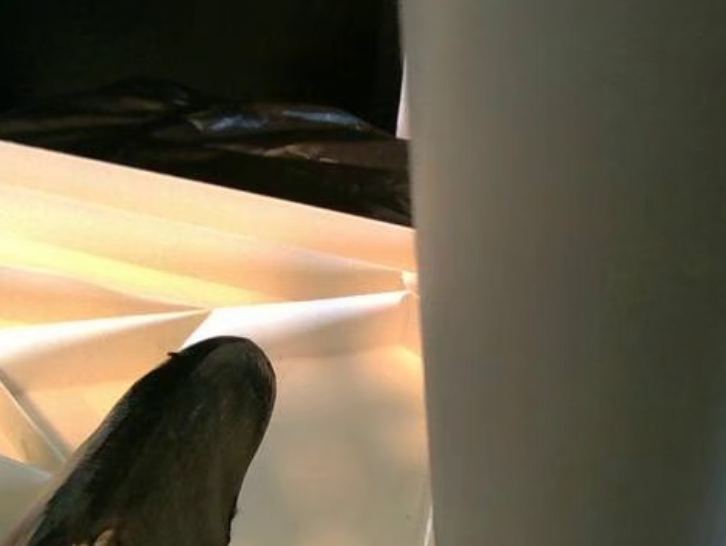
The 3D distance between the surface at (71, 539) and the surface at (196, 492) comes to 0.6 inches.
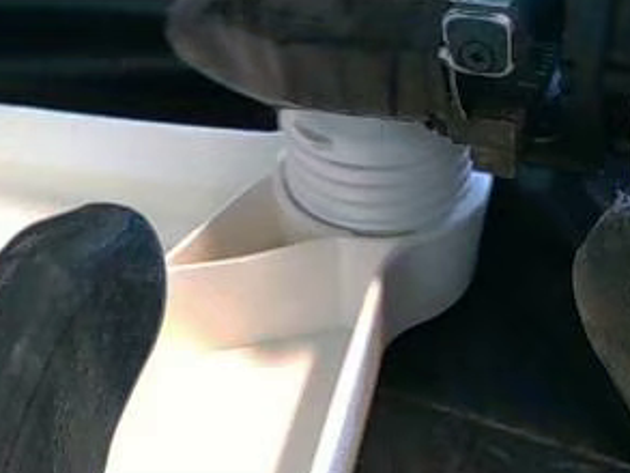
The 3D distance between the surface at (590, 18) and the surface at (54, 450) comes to 4.7 inches.
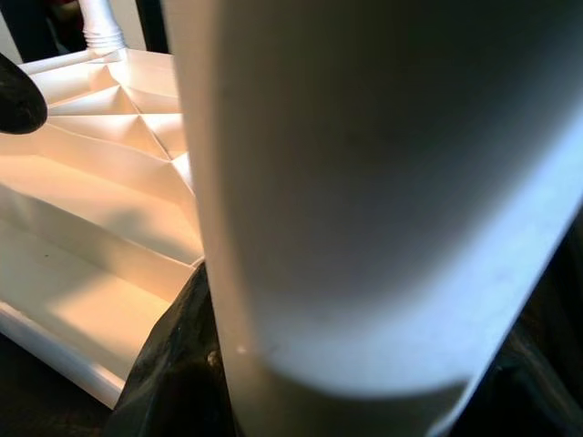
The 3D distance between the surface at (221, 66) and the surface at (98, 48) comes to 19.7 inches.
